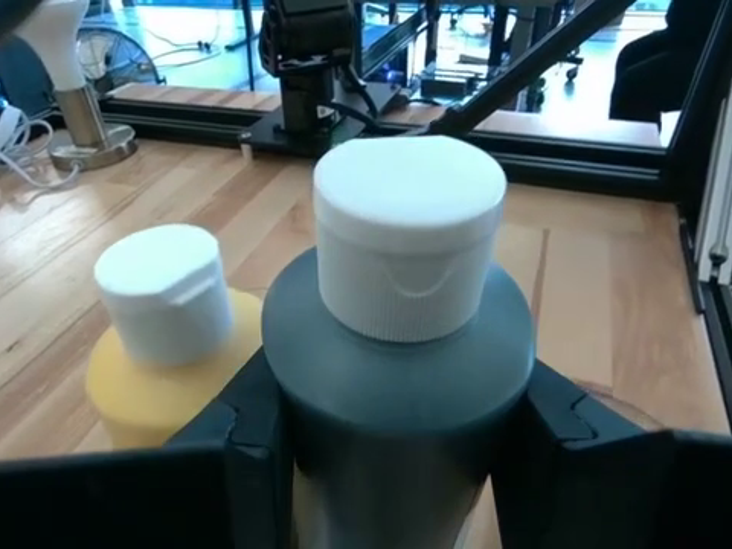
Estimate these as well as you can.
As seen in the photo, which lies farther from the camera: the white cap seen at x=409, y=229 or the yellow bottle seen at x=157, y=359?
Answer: yellow bottle
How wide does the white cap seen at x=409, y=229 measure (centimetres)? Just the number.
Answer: 2.4
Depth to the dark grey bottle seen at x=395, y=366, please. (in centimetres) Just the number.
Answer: 7.2
